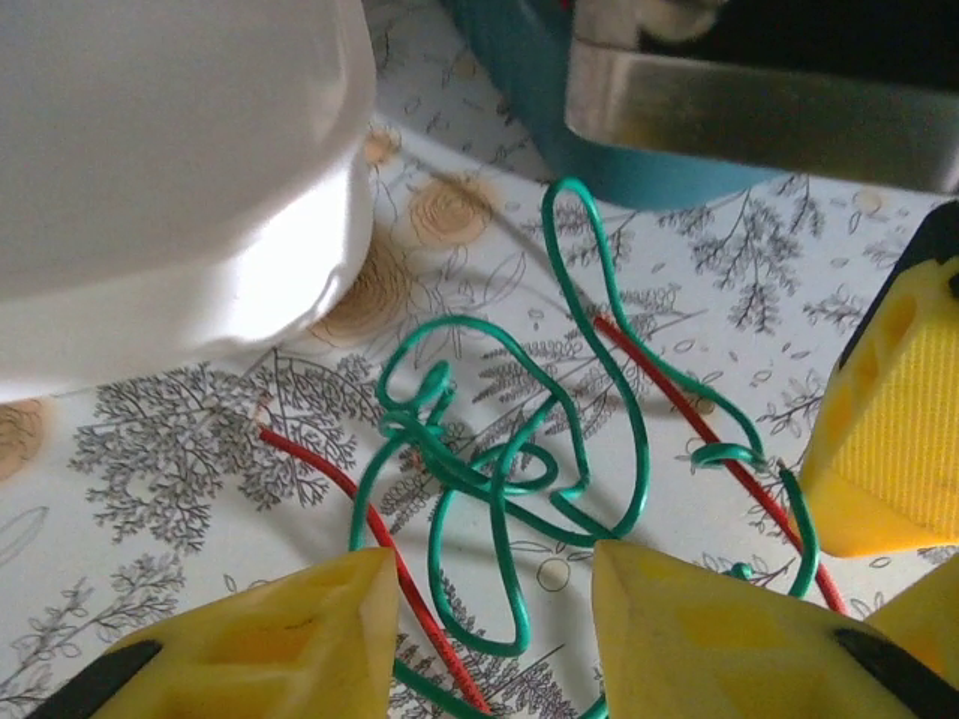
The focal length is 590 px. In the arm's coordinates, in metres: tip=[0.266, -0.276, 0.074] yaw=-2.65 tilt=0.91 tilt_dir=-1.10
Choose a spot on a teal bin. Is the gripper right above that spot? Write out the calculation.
Teal bin: at (517, 38)
Going straight down, the gripper lands at: (490, 600)
Offset right in the image ≈ 0.009 m
Offset up in the image ≈ 0.135 m
Image right, in the arm's axes = (cos(yaw), sin(yaw)) = (cos(-2.65), sin(-2.65)) = (-0.882, -0.472)
Image up, in the arm's axes = (-sin(yaw), cos(yaw)) = (0.472, -0.882)
Move = offset right × image right + offset up × image up = 0.009 × (-0.882, -0.472) + 0.135 × (0.472, -0.882) = (0.056, -0.123) m
Target = tip + move = (0.266, -0.276) + (0.056, -0.123) = (0.322, -0.399) m
Length of the move = √(0.056² + (-0.123)²) = 0.135 m
Lined up (within 0.02 m)? 0.135 ≥ 0.02, so no
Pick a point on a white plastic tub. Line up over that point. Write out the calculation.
White plastic tub: at (188, 208)
Going straight down, the gripper lands at: (490, 600)
Offset right in the image ≈ -0.096 m
Offset up in the image ≈ 0.117 m
Image right, in the arm's axes = (cos(yaw), sin(yaw)) = (cos(-2.65), sin(-2.65)) = (-0.882, -0.472)
Image up, in the arm's axes = (-sin(yaw), cos(yaw)) = (0.472, -0.882)
Move = offset right × image right + offset up × image up = -0.096 × (-0.882, -0.472) + 0.117 × (0.472, -0.882) = (0.140, -0.058) m
Target = tip + move = (0.266, -0.276) + (0.140, -0.058) = (0.406, -0.334) m
Length of the move = √(0.140² + (-0.058)²) = 0.152 m
Lined up before moving (within 0.02 m)? 0.152 ≥ 0.02, so no
